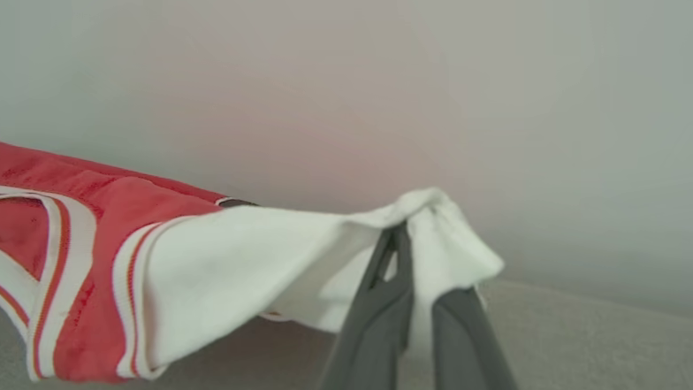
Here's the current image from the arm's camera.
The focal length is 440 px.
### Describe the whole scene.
A dark gripper is pinching a white part of a red and white piece of fabric that looks like a garment. The fabric stretches off to the left and rests on a greyish surface. Behind it is a plain pale wall with a faint reddish tint near the middle.

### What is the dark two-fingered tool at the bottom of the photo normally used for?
It is normally used for gripping and holding objects.

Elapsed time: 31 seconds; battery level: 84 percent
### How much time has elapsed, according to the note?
The elapsed time is 31 seconds.

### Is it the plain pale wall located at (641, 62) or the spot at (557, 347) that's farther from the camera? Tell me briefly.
The plain pale wall located at (641, 62) is further away.

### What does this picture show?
It shows a dark gripper holding the white part of a red and white garment in front of a plain pale wall.

